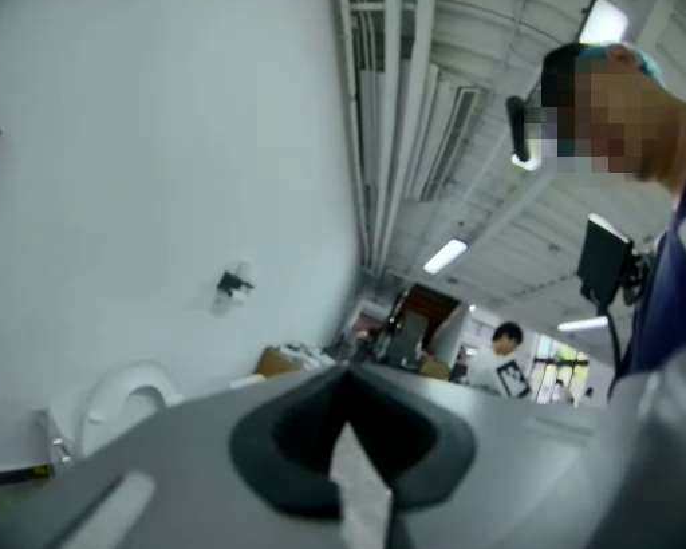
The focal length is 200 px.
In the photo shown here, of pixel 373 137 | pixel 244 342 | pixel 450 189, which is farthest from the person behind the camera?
pixel 450 189

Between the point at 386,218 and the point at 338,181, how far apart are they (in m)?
0.998

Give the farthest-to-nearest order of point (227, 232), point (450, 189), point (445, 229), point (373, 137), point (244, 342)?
point (445, 229) > point (450, 189) > point (373, 137) > point (244, 342) > point (227, 232)

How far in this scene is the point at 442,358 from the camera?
12.752 ft

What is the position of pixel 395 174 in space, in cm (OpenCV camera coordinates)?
(47.7, -89.8, 166.5)

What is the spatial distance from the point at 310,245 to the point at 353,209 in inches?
37.82

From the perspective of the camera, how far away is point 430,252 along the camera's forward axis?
125.66 inches

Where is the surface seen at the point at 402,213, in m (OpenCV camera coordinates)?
(0.823, -0.840, 2.646)

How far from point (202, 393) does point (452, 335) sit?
175.82 inches

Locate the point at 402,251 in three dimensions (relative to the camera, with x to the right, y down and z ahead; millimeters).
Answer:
(1089, -426, 3581)

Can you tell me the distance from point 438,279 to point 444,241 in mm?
1286

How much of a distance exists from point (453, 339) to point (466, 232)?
8.495 ft

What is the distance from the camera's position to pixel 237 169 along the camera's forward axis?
27.71 inches

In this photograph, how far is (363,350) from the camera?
4.720 metres

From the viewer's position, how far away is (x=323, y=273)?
2.275 m

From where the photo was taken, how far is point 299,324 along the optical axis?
2169mm

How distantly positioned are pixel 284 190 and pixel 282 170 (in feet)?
0.395

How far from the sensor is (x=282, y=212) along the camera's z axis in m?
1.116

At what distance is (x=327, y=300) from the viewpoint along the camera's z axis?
2.907m

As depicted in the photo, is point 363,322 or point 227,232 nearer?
point 227,232

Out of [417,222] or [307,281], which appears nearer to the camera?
[307,281]

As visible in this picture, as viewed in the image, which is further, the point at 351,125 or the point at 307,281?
the point at 307,281

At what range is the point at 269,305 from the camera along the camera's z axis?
55.71 inches
